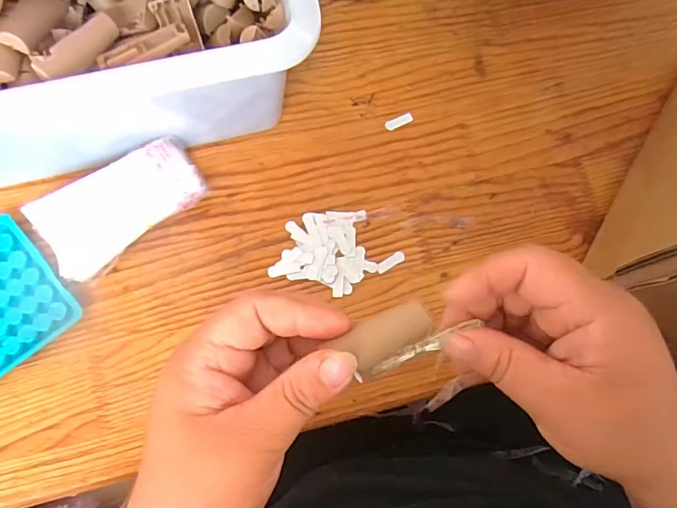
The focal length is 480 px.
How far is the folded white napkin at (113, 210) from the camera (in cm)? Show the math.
Edge pixels: (48, 247), (190, 161)
Real span ~ 11.4 cm
Span in the image = sqrt((190 - 48)**2 + (247 - 161)**2) = 166 px
Distance = focal length * real span / span in the image = 480 * 11.4 / 166 = 33.0 cm
